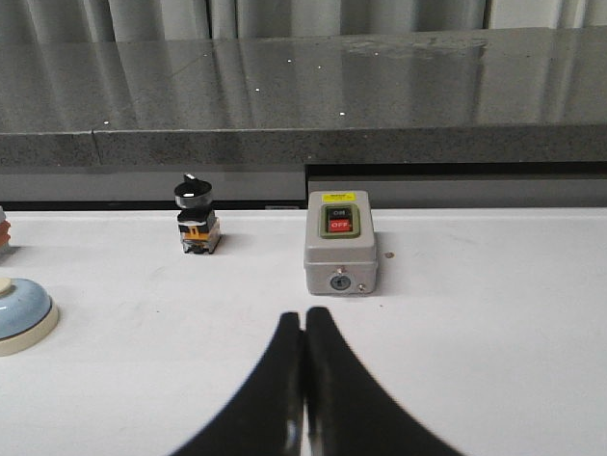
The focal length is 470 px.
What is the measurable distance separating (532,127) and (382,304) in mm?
229

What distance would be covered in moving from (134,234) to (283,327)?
43.3 cm

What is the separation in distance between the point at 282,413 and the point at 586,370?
0.32 meters

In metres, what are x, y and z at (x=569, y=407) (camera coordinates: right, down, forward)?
(0.162, 0.109, 0.296)

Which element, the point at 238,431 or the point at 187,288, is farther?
the point at 187,288

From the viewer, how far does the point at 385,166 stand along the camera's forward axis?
51.2cm

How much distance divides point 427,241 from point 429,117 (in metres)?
0.13

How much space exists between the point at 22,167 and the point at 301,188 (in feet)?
1.02

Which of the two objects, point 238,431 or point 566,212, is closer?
point 238,431

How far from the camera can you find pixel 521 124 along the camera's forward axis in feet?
1.49

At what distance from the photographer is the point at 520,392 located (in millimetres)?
306

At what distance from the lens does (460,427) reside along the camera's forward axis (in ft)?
0.94

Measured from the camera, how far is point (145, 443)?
0.942ft

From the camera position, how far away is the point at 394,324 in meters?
0.37

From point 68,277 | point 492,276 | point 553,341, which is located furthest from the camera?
point 68,277

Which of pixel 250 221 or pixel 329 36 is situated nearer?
pixel 250 221

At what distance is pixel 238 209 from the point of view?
21.49 inches

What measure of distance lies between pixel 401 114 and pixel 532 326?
251 mm

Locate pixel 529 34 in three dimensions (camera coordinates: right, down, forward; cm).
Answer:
(42.4, -36.3, 89.2)

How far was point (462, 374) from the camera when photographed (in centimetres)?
32.1

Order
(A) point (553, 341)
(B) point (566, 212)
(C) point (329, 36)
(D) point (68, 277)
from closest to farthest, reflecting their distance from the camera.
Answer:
(A) point (553, 341) < (D) point (68, 277) < (B) point (566, 212) < (C) point (329, 36)

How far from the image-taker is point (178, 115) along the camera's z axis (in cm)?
53.8

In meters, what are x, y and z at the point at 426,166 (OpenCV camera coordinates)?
(0.131, -0.066, 0.505)
